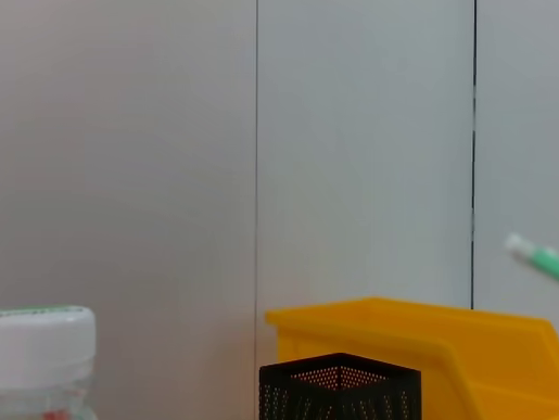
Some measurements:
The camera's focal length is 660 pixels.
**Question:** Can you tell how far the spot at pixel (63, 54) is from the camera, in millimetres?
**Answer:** around 480 millimetres

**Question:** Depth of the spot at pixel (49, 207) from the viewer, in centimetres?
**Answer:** around 47.4 centimetres

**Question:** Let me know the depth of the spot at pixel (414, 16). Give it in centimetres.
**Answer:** around 79.5 centimetres

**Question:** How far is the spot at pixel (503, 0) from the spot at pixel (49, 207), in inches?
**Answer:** around 26.1 inches

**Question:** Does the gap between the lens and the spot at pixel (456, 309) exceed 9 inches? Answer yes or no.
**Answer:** yes

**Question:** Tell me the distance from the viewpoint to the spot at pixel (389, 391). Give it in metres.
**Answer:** around 0.374 metres

